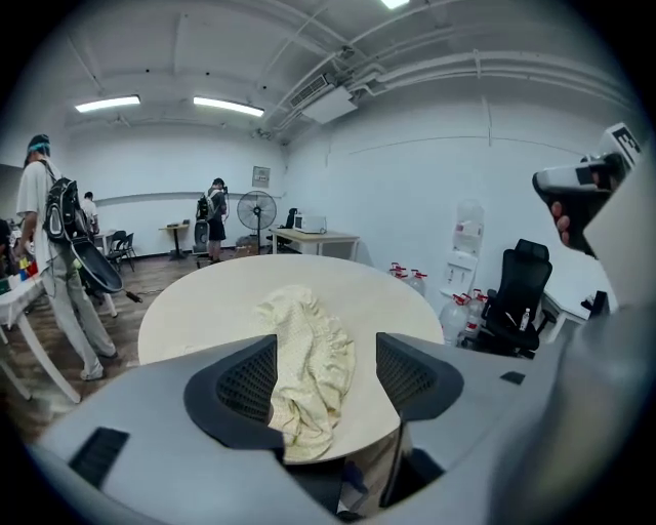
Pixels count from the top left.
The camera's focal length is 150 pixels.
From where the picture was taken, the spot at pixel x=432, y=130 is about 5.2 ft away.
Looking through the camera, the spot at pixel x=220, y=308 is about 1.5 ft away.
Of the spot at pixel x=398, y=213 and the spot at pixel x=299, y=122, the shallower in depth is the spot at pixel x=398, y=213.
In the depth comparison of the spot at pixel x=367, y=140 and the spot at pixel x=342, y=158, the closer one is the spot at pixel x=367, y=140.
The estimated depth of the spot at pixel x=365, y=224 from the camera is 8.9 ft.
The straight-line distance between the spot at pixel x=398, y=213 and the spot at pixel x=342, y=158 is 5.8 ft.
